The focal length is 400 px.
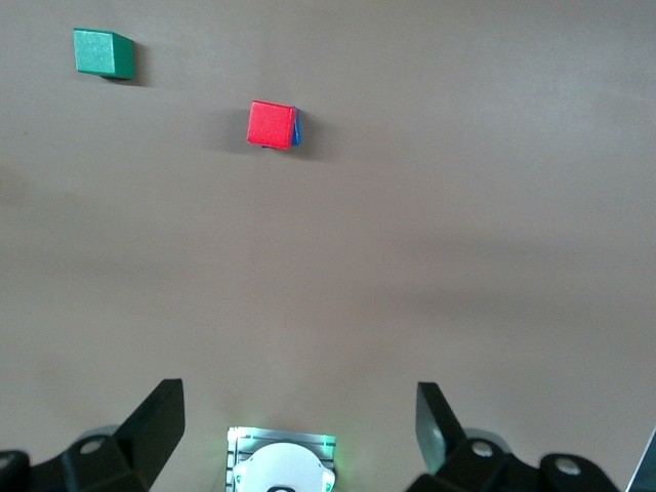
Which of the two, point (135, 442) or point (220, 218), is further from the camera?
point (220, 218)

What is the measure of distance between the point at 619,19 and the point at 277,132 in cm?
48.1

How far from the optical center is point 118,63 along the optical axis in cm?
49.8

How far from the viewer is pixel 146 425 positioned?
118 millimetres

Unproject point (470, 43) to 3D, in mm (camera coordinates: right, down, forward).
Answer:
(190, -276, 532)

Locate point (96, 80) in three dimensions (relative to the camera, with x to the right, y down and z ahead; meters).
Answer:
(-0.323, -0.231, 0.543)

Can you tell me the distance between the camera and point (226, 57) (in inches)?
21.10

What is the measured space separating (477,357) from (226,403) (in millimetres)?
444

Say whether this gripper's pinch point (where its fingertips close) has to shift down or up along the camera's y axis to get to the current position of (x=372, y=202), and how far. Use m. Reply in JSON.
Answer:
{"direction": "up", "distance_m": 0.128}

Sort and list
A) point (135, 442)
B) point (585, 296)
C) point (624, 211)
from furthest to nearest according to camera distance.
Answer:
point (585, 296), point (624, 211), point (135, 442)

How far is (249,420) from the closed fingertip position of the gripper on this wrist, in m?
0.615

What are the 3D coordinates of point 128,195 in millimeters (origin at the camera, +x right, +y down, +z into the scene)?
(-302, -78, 589)

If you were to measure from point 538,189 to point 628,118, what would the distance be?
0.153 meters

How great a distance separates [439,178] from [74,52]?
53.5 cm

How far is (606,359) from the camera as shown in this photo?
67.5 centimetres

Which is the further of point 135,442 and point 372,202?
point 372,202

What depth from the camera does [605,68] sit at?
0.541 m

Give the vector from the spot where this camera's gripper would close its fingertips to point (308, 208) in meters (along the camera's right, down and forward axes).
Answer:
(-0.023, -0.119, 0.433)

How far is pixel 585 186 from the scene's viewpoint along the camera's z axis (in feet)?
1.930

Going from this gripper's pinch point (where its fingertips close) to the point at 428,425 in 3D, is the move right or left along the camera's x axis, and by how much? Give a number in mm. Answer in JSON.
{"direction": "right", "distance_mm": 43}

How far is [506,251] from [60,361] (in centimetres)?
76.2

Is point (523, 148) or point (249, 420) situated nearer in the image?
point (523, 148)

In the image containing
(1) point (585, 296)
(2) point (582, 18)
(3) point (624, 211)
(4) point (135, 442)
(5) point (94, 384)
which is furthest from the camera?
(5) point (94, 384)

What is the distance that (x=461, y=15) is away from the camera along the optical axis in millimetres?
522

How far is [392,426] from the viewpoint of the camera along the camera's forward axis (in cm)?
71.4

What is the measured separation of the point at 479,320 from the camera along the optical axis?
0.653 meters

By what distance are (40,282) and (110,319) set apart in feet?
0.396
